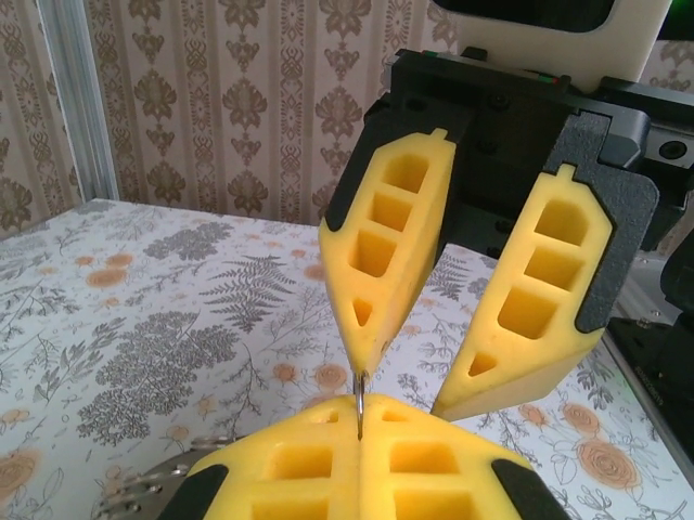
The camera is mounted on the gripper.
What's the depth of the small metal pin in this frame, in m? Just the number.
0.099

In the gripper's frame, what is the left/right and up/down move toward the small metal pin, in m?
0.000 right; 0.004 up

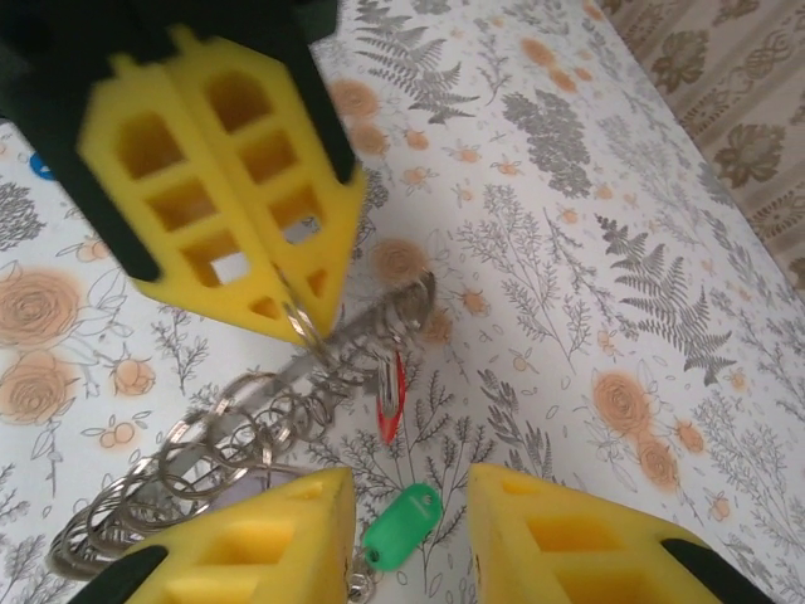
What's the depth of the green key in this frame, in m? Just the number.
0.230

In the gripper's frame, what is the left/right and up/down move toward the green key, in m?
0.007 left; 0.127 down

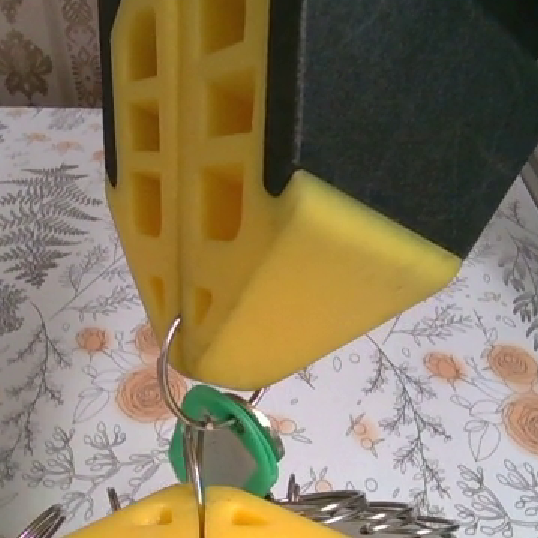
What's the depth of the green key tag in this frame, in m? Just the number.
0.107

